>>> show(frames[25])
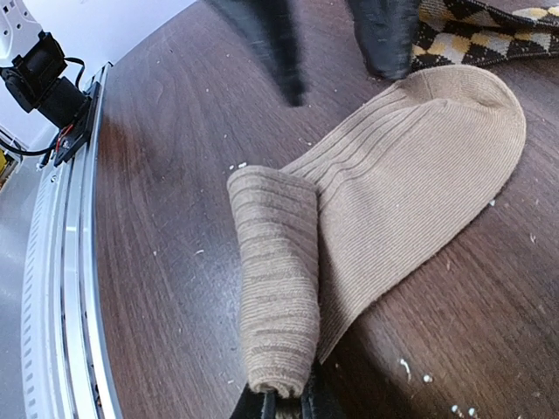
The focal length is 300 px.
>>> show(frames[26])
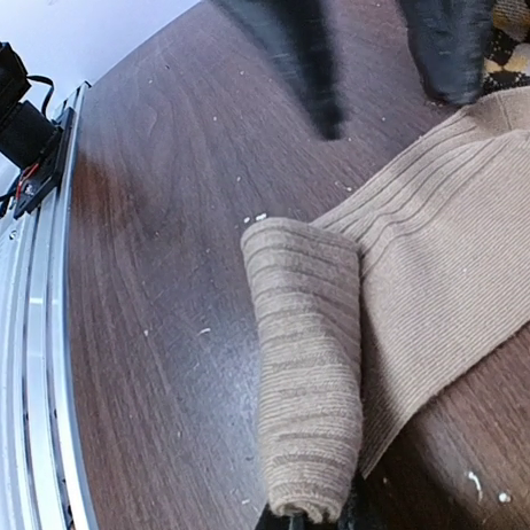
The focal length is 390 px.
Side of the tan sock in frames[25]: right.
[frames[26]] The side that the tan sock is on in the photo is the right.
